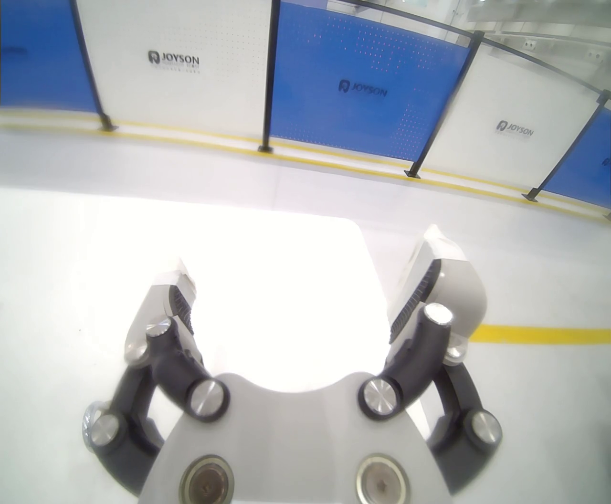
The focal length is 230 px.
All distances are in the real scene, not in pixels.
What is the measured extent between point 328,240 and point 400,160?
2.06 meters

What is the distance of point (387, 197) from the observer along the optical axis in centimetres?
182.2

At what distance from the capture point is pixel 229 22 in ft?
4.71

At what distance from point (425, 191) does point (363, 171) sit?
566mm

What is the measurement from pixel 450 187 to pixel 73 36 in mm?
3256

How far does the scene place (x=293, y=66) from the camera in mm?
1635

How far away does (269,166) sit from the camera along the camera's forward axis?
1.85m

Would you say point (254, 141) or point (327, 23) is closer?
point (327, 23)

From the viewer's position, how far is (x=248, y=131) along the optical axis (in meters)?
1.94

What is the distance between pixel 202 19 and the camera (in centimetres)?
141.5

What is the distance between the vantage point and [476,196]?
2.09m

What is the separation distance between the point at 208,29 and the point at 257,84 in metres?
0.45

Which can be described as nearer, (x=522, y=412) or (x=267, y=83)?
(x=522, y=412)

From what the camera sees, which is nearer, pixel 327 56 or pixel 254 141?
pixel 327 56

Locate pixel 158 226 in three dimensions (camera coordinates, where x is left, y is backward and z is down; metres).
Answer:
(0.244, -0.385, -0.026)

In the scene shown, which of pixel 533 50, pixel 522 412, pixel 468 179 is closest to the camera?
pixel 522 412

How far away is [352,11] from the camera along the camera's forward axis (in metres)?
1.47

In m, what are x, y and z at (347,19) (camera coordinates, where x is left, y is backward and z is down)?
(-0.311, -1.462, -1.493)

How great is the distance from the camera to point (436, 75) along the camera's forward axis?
64.60 inches

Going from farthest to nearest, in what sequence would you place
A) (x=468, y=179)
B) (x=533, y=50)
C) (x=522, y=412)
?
1. (x=468, y=179)
2. (x=533, y=50)
3. (x=522, y=412)

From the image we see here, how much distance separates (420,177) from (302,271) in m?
2.20

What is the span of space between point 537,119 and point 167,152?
3054 millimetres

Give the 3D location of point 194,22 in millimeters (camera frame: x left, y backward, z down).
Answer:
(711, -1426, -1455)
